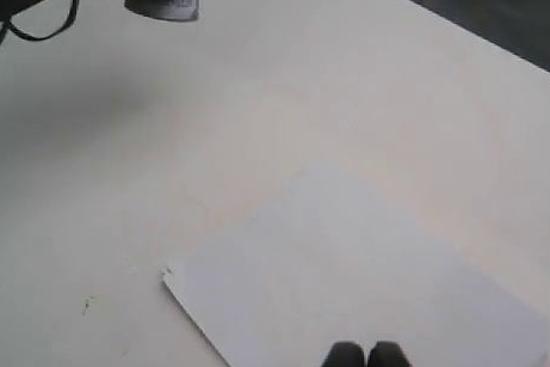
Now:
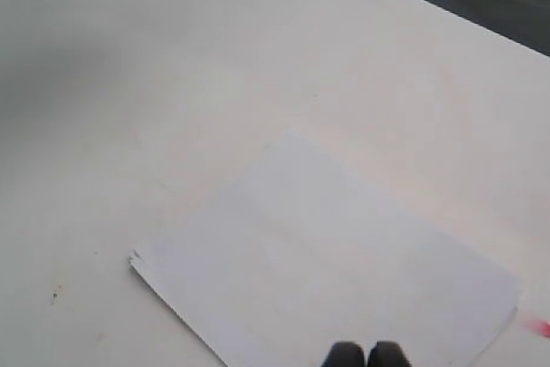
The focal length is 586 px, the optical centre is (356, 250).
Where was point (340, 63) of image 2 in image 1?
[383, 93]
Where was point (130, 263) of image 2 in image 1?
[162, 278]
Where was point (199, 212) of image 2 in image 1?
[233, 231]
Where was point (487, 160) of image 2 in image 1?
[525, 198]
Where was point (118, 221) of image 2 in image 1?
[154, 235]
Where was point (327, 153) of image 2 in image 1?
[363, 181]
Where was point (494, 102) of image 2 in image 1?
[537, 139]
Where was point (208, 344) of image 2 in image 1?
[229, 365]
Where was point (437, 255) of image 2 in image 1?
[467, 291]
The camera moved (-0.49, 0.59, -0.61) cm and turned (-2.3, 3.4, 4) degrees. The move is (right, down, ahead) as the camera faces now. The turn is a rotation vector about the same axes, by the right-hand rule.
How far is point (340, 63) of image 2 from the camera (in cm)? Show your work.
In image 1: (383, 93)
Lens distortion: small
Corrected for the turn = (383, 93) rotated by (2.3, -3.4, -4) degrees = (336, 67)
Parallax in x = 336 − 340 = -4 px, too small to triangulate
Estimated depth ≈ 72.8 cm
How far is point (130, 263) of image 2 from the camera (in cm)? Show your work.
In image 1: (162, 278)
Lens distortion: small
Corrected for the turn = (162, 278) rotated by (2.3, -3.4, -4) degrees = (125, 270)
Parallax in y = 270 − 263 = 7 px, too small to triangulate
Estimated depth ≈ 58.8 cm
